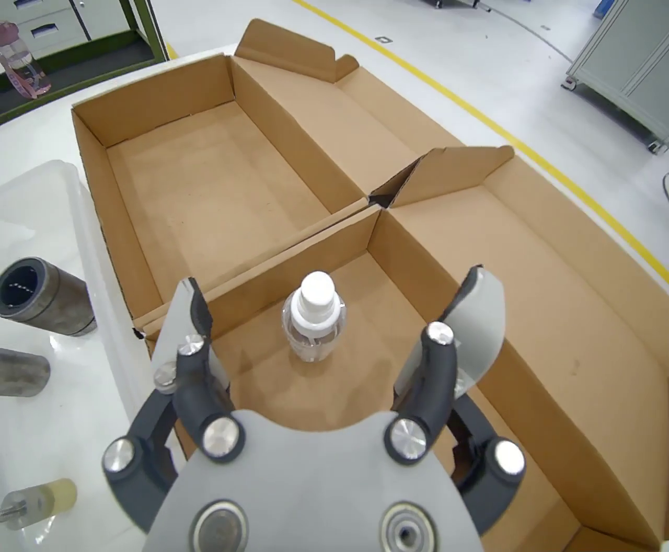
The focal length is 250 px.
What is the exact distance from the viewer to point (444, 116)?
4.425ft

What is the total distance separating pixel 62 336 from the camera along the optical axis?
22.6cm

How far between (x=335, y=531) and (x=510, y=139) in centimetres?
177.8

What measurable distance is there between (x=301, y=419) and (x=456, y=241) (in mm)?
203

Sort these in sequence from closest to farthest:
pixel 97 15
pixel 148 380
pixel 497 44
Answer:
pixel 148 380, pixel 97 15, pixel 497 44

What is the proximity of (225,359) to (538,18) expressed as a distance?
425.6 centimetres

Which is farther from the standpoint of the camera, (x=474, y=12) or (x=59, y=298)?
(x=474, y=12)

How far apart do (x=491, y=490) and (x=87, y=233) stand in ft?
0.816

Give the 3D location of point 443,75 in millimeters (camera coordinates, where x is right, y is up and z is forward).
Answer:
(777, 1248, 1557)

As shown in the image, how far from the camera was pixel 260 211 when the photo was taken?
29.0 cm

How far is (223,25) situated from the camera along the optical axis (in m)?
1.760

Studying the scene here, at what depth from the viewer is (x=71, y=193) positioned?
182 mm

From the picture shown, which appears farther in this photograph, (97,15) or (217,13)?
(217,13)

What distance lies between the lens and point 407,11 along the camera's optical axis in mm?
2047

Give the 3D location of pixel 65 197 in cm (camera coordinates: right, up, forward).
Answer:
(-24.0, 6.3, 21.5)

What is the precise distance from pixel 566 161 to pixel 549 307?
1643 mm

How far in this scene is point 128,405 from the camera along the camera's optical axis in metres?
0.123

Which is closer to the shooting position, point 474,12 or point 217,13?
point 217,13

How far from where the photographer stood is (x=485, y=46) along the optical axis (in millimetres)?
1821

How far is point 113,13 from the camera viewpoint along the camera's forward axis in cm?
116.7

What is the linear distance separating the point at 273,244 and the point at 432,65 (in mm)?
2047

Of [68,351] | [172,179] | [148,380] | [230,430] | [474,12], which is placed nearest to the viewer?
[230,430]

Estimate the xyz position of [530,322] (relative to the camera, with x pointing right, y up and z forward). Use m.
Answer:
(0.163, -0.046, 0.188)
